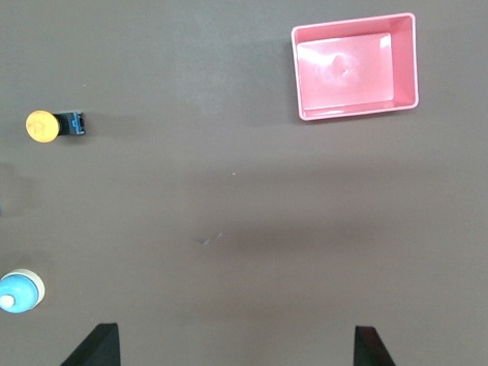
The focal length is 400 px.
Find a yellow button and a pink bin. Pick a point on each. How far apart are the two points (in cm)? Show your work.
Yellow button: pixel (42, 126), depth ≈ 46.8 cm
Pink bin: pixel (355, 65), depth ≈ 53.8 cm
Gap across the image ≈ 39.4 cm
Depth gap = 53.8 - 46.8 = 7.0 cm
Straight-line distance = √(gap across the image² + depth gap²) = √(39.4² + 7.0²) = 40.0 cm
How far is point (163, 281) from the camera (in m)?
0.605
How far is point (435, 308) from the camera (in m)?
0.611
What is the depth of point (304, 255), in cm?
59.5
